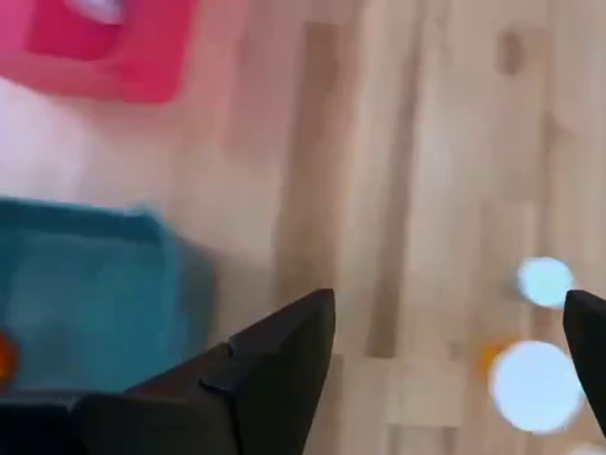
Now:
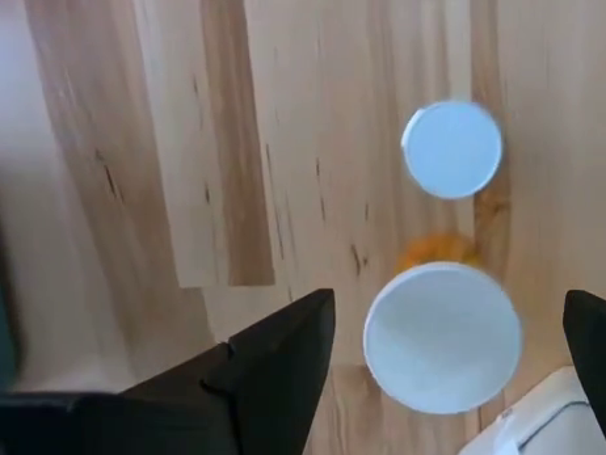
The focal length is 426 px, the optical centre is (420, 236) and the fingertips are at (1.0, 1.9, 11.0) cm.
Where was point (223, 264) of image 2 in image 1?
[363, 340]
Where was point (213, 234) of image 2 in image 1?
[364, 317]
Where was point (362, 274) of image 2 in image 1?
[456, 361]
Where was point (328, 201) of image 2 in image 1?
[442, 312]
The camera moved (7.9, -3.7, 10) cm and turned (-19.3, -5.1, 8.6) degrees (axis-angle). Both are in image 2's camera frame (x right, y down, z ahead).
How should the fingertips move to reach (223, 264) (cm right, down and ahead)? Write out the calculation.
Match in image 1: (363, 340)
Lens distortion: small
With the camera's turn undone = (363, 340) rotated by (19.3, 5.1, -8.6) degrees = (407, 199)
Shift in x = 407 − 223 = 184 px
Pixels from centre = 407 − 420 = -13 px
Depth = (focal length × move right − pixels from centre × move ahead) / shift = (426 × 7.9 − (-13) × 10) / 184 = (3365.4 − (-130)) / 184 = 3495.4 / 184 = 19.0 cm
Right of the camera = (x − centre x) × depth / focal length = (223 − 420) × 19.0 / 426 = -8.8 cm
Down from the camera = (y − centre y) × depth / focal length = (264 − 236) × 19.0 / 426 = 1.2 cm
From the fingertips = (right, down, depth) − fingertips = (-8.8, 1.2, 19.0) − (1.0, 1.9, 11.0) = (-9.8, -0.7, 8.0) cm
Is that point where the fingertips would close? no
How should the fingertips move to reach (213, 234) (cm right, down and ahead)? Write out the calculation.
Match in image 1: (364, 317)
Lens distortion: small
With the camera's turn undone = (364, 317) rotated by (19.3, 5.1, -8.6) degrees = (405, 177)
Shift in x = 405 − 213 = 192 px
Pixels from centre = 405 − 420 = -15 px
Depth = (focal length × move right − pixels from centre × move ahead) / shift = (426 × 7.9 − (-15) × 10) / 192 = (3365.4 − (-150)) / 192 = 3515.4 / 192 = 18.3 cm
Right of the camera = (x − centre x) × depth / focal length = (213 − 420) × 18.3 / 426 = -8.9 cm
Down from the camera = (y − centre y) × depth / focal length = (234 − 236) × 18.3 / 426 = -0.1 cm
From the fingertips = (right, down, depth) − fingertips = (-8.9, -0.1, 18.3) − (1.0, 1.9, 11.0) = (-9.9, -2.0, 7.3) cm
Is that point where the fingertips would close? no
